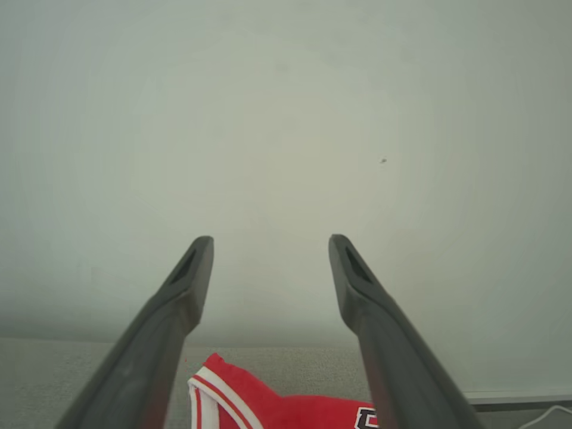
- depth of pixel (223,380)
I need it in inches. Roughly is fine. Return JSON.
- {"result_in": 9}
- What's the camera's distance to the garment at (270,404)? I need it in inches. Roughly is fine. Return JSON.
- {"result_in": 9}
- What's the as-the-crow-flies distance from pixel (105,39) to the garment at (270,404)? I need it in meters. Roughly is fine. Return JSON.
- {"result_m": 0.35}
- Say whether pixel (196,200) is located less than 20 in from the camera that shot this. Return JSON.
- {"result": true}
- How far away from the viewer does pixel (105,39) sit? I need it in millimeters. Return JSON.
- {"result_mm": 259}
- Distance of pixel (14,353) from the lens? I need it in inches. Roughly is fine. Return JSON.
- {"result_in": 9}
